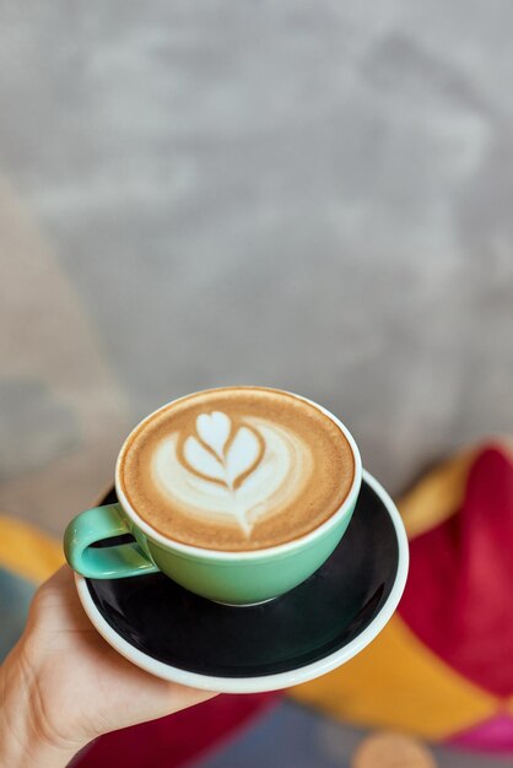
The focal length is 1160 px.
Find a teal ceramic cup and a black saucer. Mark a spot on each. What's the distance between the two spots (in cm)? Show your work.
Teal ceramic cup: pixel (201, 561), depth ~ 46.3 cm
Black saucer: pixel (270, 622), depth ~ 49.8 cm
Gap across the image ~ 4.2 cm
Depth gap = 49.8 - 46.3 = 3.5 cm
Total distance = sqrt(gap across the image**2 + depth gap**2) = sqrt(4.2**2 + 3.5**2) = 5.5 cm
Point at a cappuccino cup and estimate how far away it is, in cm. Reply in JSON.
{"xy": [226, 495], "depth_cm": 48.5}
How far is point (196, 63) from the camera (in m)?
0.653
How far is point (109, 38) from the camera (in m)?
0.638
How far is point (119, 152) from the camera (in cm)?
67.3
